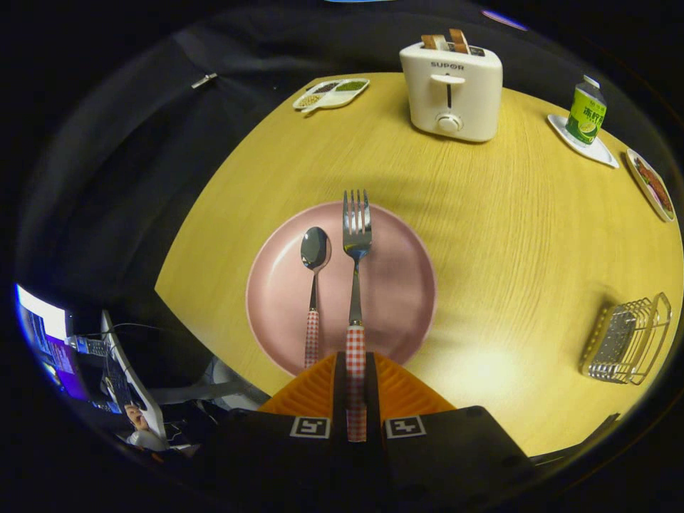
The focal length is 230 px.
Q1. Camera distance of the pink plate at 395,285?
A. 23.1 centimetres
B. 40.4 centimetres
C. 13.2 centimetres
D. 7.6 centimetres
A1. A. 23.1 centimetres

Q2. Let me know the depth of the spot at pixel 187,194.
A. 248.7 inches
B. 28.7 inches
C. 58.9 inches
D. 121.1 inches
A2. B. 28.7 inches

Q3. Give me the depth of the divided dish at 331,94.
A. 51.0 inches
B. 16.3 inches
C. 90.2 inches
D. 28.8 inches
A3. B. 16.3 inches

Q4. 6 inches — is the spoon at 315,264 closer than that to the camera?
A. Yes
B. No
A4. B. No

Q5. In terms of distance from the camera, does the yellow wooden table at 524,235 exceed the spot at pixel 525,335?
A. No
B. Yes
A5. B. Yes

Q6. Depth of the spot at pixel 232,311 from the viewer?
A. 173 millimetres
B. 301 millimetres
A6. B. 301 millimetres

